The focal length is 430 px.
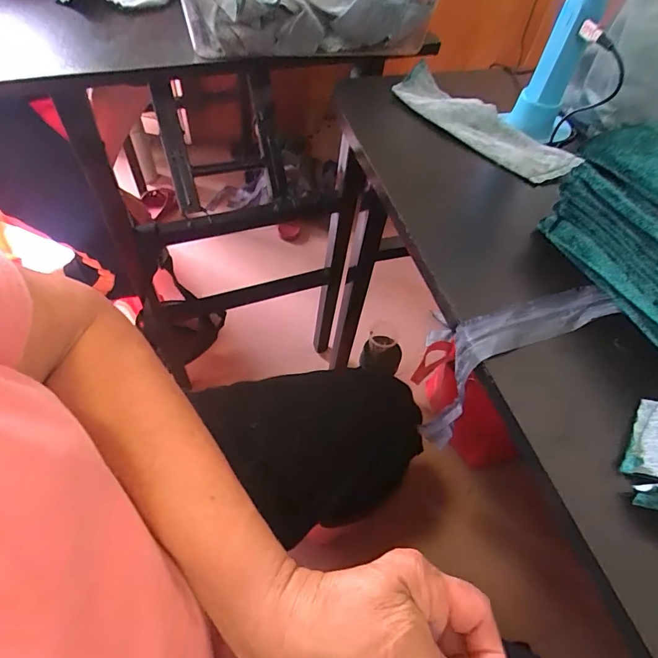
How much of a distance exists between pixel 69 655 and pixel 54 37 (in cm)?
62.7

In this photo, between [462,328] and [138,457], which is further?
[462,328]

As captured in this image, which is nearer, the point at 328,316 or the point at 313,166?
the point at 328,316

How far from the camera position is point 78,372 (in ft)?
0.854

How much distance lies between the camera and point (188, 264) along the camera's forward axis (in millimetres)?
1364

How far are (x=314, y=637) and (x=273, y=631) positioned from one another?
2.1 cm

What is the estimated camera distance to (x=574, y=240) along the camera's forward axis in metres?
0.326

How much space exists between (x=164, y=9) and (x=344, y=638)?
0.619m

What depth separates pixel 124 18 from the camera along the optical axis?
0.500 m

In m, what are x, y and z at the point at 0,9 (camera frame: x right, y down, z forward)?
(-0.409, -0.398, 0.541)

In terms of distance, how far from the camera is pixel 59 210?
33.67 inches

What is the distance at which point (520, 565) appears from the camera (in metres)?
0.900

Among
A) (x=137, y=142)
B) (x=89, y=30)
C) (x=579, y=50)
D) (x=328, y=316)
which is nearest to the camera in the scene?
(x=579, y=50)

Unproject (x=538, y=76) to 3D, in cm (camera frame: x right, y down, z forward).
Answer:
(18.7, -22.6, 38.9)

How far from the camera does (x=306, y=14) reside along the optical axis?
0.441 metres

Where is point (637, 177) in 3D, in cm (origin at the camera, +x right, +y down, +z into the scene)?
(20.2, -9.9, 28.4)

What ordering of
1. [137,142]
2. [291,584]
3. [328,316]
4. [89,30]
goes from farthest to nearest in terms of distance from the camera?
[137,142] > [328,316] > [89,30] > [291,584]

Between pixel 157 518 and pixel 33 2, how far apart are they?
0.620 meters

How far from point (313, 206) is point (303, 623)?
0.597 metres

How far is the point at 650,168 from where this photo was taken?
28.6cm

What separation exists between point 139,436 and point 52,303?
9.8cm

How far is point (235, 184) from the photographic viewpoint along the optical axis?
1.495 m
